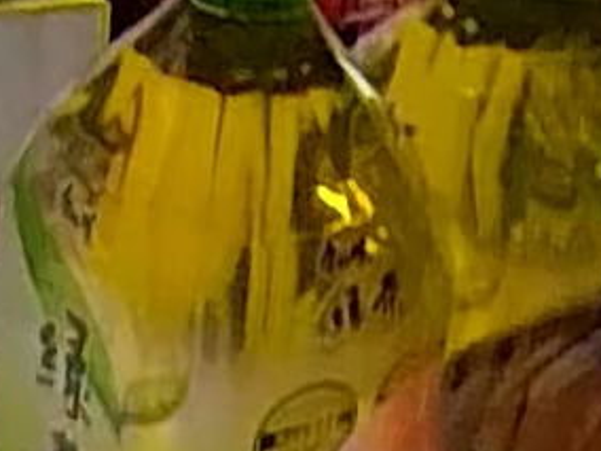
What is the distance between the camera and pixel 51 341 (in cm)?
32.1

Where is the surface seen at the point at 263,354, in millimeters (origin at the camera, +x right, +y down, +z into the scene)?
(-7, 24, 288)

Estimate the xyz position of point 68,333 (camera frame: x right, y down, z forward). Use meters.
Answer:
(-0.048, 0.022, 0.314)

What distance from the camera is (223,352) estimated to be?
286 mm

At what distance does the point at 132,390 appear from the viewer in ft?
0.973

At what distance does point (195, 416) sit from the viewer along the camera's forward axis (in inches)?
11.58

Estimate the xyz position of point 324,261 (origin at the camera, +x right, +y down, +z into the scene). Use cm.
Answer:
(0.5, 0.7, 29.0)

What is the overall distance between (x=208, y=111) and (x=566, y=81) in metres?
0.095

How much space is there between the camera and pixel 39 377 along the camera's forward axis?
330 mm

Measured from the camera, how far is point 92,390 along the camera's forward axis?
312 millimetres

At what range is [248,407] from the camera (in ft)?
0.961

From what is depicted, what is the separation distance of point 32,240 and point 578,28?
14.4cm

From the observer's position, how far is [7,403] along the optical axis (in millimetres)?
345

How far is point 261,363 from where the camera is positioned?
0.288 meters

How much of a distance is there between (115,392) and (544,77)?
0.151 m
